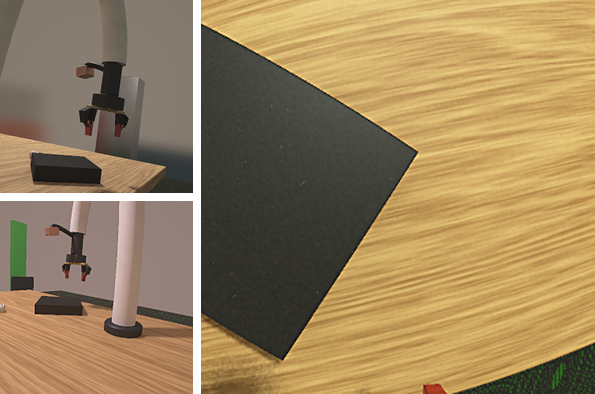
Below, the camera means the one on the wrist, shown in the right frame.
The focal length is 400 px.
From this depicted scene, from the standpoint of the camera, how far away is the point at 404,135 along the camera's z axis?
0.752 feet

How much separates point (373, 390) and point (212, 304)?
0.392ft

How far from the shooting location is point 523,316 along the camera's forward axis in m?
0.252

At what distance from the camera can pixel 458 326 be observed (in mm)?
244

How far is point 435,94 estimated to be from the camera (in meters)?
0.230

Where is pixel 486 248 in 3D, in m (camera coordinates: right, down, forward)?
(0.055, 0.031, 0.243)

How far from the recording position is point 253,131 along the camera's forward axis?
186mm

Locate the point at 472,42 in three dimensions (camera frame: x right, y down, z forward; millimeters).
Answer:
(47, -95, 232)

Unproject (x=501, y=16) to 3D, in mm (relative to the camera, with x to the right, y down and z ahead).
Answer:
(69, -115, 234)

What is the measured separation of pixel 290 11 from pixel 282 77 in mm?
57

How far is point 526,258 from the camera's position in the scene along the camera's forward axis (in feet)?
0.817

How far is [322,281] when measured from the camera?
0.197m

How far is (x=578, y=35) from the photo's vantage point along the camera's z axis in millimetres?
245

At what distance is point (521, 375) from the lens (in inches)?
47.23
